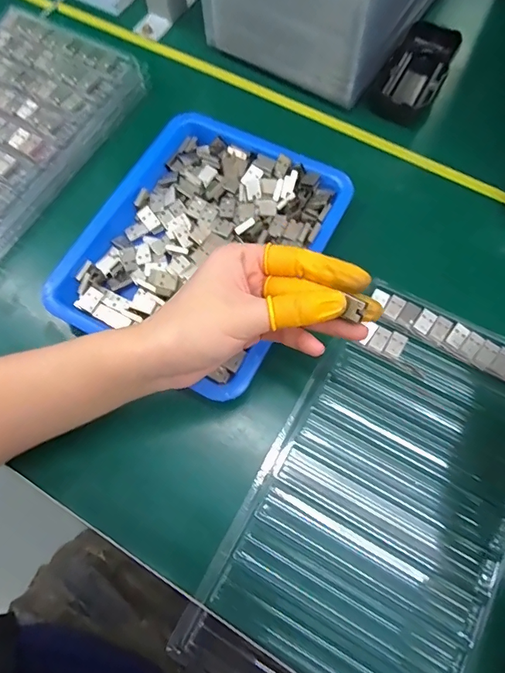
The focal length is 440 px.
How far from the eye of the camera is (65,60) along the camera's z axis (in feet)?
1.340

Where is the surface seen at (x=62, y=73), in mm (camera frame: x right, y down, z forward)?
(-175, -243, 402)

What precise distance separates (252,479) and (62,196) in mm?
291

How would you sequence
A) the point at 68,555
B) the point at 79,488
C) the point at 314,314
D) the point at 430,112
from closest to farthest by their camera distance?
1. the point at 314,314
2. the point at 79,488
3. the point at 430,112
4. the point at 68,555

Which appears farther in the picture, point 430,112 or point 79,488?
point 430,112

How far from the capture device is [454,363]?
1.066 feet

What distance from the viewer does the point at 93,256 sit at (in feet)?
1.150

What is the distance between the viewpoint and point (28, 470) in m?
0.303

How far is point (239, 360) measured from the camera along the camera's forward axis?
314 millimetres

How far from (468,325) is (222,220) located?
0.209 m

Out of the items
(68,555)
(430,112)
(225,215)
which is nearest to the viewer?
(225,215)

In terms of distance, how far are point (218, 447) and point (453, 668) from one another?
194 millimetres

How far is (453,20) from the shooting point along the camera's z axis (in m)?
0.454

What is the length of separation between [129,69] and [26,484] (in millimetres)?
635

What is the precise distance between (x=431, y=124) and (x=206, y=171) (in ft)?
0.721

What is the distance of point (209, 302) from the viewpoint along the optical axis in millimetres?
237

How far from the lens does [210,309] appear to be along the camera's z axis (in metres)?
0.236

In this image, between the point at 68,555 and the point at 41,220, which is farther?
the point at 68,555

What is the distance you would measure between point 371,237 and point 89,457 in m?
0.301

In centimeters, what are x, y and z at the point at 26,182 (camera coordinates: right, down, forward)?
(-19.1, -13.1, 36.9)

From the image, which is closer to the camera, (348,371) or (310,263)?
(310,263)

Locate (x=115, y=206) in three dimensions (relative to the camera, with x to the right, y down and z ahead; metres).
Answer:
(-0.112, -0.106, 0.356)

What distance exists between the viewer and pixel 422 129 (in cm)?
41.3
